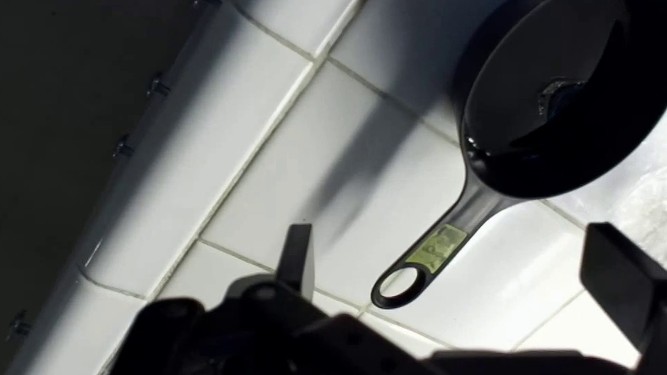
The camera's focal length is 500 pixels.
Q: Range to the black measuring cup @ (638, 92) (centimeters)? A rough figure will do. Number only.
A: 19
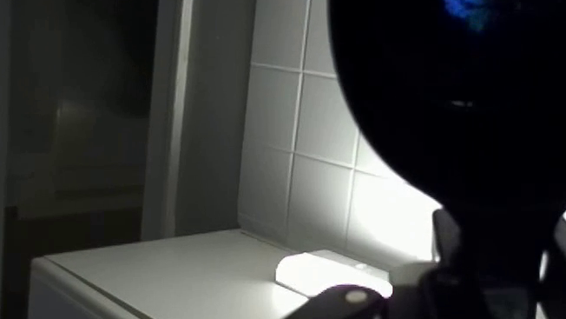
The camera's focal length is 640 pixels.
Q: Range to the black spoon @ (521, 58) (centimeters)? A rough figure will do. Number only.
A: 15
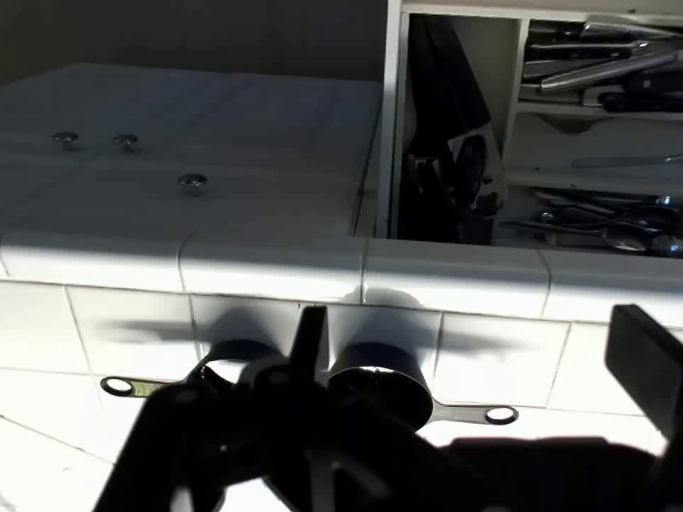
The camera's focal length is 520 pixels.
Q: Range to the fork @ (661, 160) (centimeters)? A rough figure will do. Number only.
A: 54
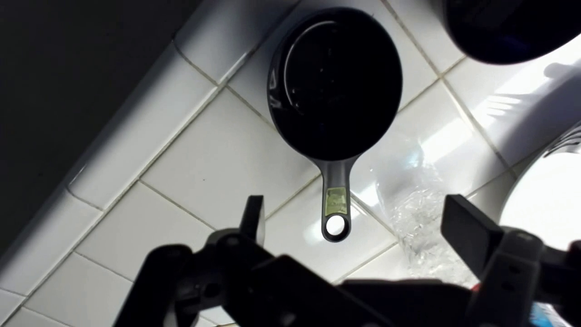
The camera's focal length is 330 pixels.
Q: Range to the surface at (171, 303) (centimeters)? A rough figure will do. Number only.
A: 9
